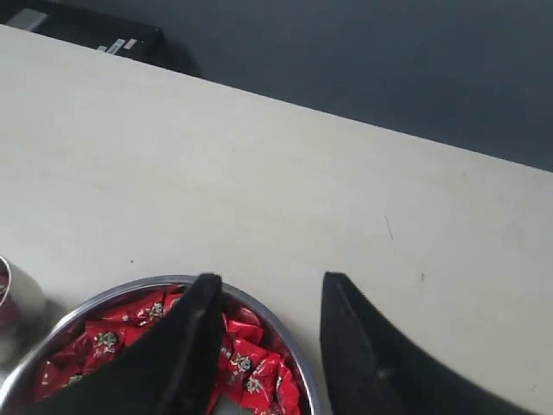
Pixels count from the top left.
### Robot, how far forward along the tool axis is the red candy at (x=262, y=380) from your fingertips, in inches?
The remaining forward travel before the fingers are even with the red candy at (x=262, y=380) is 6.1in.

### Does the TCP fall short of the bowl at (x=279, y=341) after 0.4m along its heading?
no

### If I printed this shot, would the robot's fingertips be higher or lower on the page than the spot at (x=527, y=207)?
In the shot, the robot's fingertips appear lower than the spot at (x=527, y=207).

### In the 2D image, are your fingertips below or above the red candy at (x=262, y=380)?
In the 2D image, the fingertips are above the red candy at (x=262, y=380).

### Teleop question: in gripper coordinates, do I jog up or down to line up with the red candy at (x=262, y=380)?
In gripper coordinates, the vertical direction toward the red candy at (x=262, y=380) is down.

